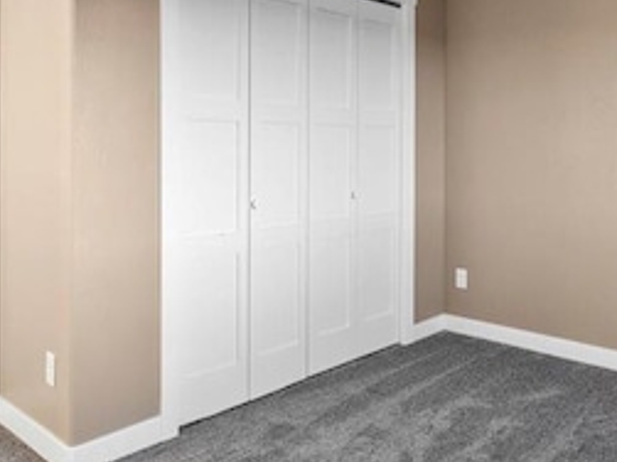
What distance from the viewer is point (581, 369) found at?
3.66m

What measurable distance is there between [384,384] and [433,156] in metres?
1.56

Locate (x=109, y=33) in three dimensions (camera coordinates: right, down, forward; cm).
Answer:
(-78, -80, 262)

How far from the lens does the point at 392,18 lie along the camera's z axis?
3.91m

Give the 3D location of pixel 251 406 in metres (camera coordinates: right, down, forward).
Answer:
(-0.24, 0.81, 3.31)

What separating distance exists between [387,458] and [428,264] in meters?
1.81

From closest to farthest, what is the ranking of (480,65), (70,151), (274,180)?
(70,151) < (274,180) < (480,65)

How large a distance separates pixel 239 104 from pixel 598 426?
2193mm

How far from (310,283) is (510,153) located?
1.49m

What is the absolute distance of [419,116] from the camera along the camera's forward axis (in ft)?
13.6

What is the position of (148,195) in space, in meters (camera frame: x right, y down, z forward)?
(-0.65, -0.17, 2.83)

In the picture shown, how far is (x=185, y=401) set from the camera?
10.1 feet

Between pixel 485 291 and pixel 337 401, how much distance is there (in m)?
1.42

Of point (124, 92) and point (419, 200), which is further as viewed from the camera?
point (419, 200)

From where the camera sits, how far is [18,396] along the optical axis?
3064mm

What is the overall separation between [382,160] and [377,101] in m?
0.36

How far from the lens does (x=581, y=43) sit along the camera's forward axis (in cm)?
354

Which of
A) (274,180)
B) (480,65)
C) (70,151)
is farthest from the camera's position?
(480,65)

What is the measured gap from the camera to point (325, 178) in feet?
12.0

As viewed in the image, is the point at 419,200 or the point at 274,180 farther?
the point at 419,200

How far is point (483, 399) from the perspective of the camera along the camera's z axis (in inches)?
130

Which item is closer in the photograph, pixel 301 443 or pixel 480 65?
pixel 301 443

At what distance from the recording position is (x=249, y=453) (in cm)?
284
